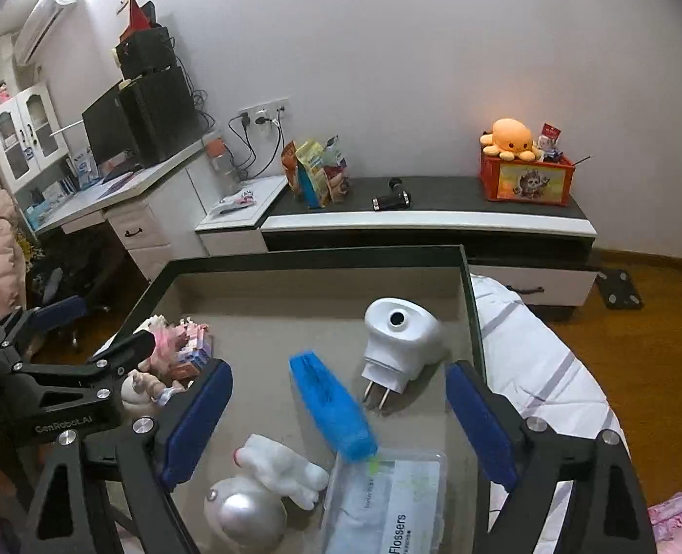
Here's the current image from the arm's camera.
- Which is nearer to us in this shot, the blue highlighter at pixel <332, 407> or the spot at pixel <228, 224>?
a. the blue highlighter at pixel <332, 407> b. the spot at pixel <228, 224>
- a.
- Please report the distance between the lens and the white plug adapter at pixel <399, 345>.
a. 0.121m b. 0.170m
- b.
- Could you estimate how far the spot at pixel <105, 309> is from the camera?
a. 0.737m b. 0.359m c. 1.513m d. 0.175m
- c.
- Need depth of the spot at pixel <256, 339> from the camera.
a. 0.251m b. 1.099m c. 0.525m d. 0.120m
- a.
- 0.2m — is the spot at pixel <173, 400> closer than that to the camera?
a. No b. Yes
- b.
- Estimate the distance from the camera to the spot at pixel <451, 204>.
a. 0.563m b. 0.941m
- b.
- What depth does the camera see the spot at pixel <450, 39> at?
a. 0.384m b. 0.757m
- b.
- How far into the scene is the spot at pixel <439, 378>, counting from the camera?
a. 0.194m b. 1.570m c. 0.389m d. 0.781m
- a.
